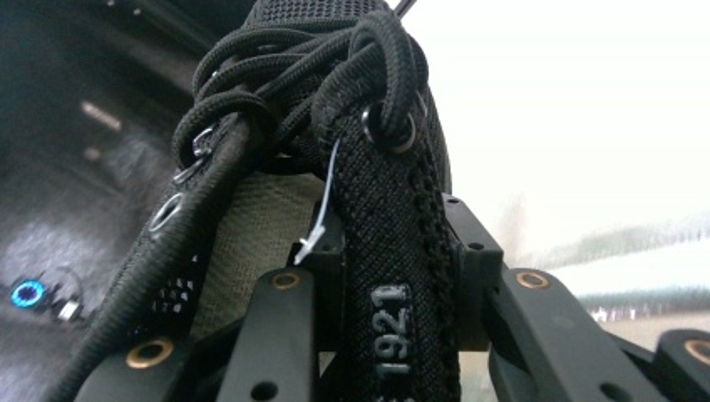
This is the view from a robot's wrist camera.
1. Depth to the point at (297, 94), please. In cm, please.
Looks like 11.7 cm.
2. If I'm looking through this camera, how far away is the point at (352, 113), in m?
About 0.089 m from the camera.
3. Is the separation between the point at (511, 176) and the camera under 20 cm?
no
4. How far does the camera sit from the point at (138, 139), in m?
That's 1.248 m.
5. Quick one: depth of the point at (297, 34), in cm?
12.8 cm.
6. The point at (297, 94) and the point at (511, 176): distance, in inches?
I get 17.8 in.
